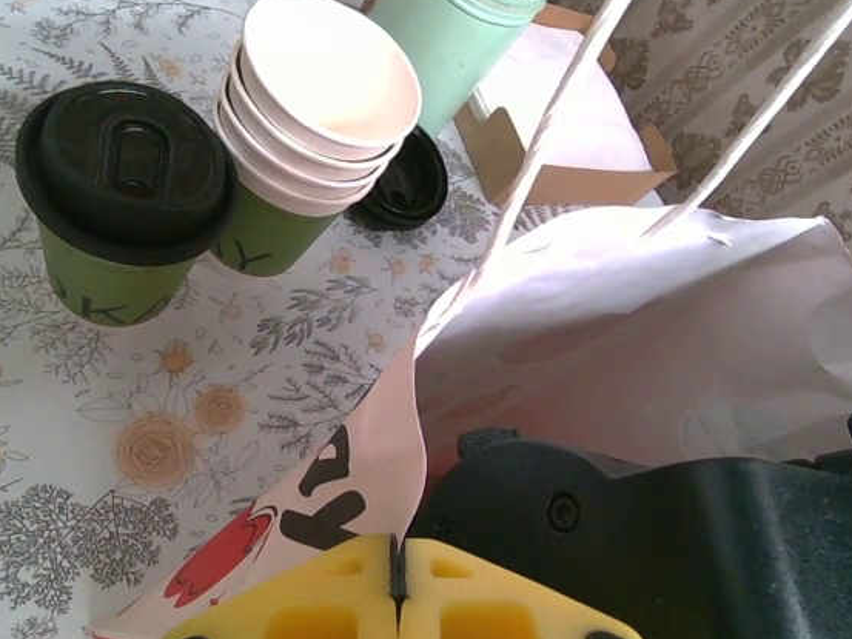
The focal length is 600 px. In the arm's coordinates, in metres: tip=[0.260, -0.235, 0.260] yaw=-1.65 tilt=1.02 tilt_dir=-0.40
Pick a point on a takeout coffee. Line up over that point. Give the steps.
Takeout coffee: pixel (122, 194)
Going straight down, the gripper lands at: (161, 637)
Offset right in the picture: about -0.058 m
Offset up in the picture: about 0.156 m
Picture right, in the arm's axes = (cos(yaw), sin(yaw)) = (cos(-1.65), sin(-1.65)) = (-0.079, -0.997)
Picture up, in the arm's axes = (-sin(yaw), cos(yaw)) = (0.997, -0.079)
Move = offset right * picture right + offset up * picture up = -0.058 * (-0.079, -0.997) + 0.156 * (0.997, -0.079) = (0.160, 0.046) m
Target = tip + move = (0.260, -0.235) + (0.160, 0.046) = (0.420, -0.189) m
Length of the move = sqrt(0.160^2 + 0.046^2) = 0.166 m
Lined up before the move (within 0.02 m)? 0.166 >= 0.02, so no
